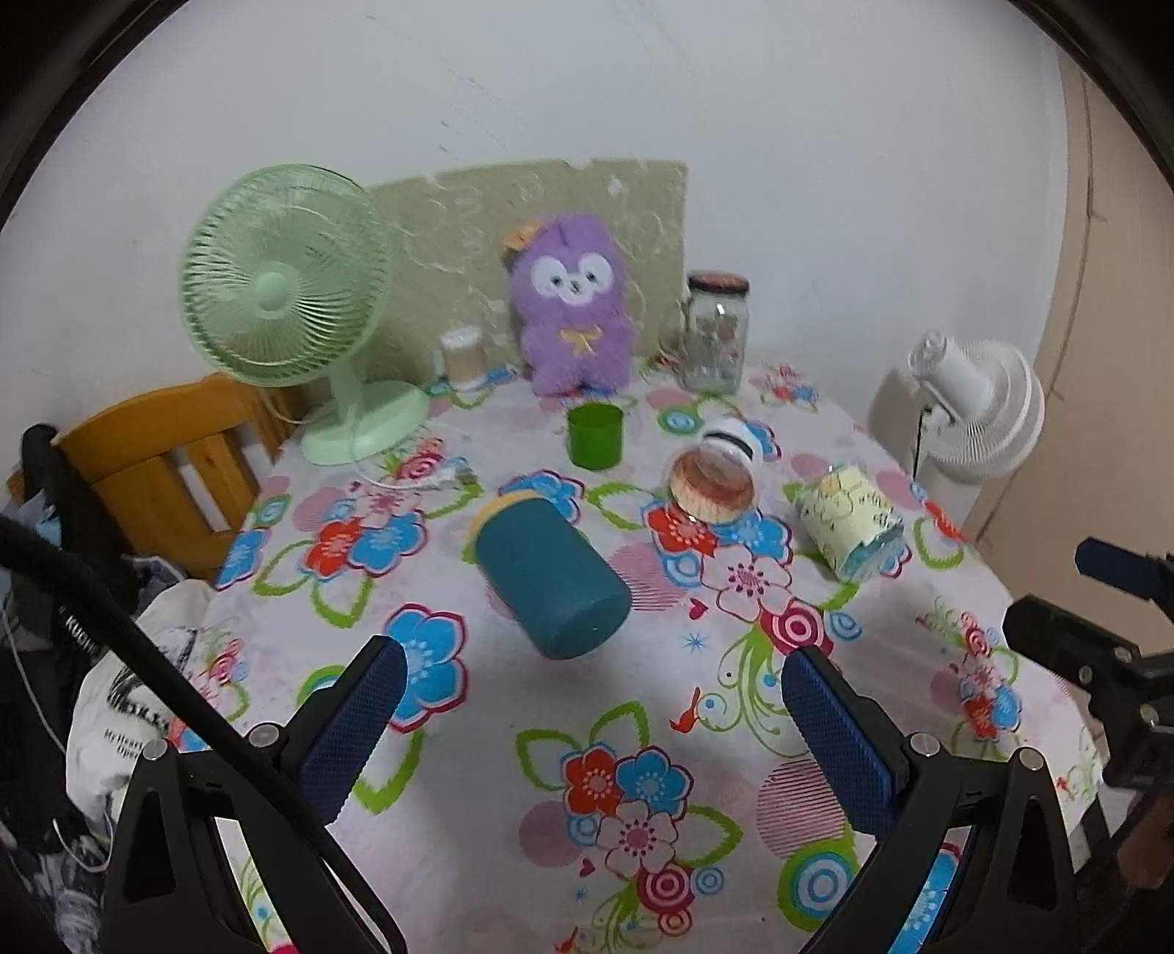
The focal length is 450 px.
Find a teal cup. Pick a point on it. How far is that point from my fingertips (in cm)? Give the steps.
Where the fingertips would meet: pixel (589, 629), depth ≈ 13.1 cm
Teal cup: pixel (547, 577), depth ≈ 25.6 cm
Forward = object depth - fingertip depth = 25.6 - 13.1 = 12.5 cm
Right of the fingertips ≈ -2.4 cm
Down from the fingertips ≈ 0.3 cm
Straight-line distance = √(forward² + right² + down²) = √(12.5² + (-2.4)² + 0.3²) = 12.7 cm
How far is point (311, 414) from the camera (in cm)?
54.6
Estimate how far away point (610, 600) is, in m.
0.251
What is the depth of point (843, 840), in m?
0.166
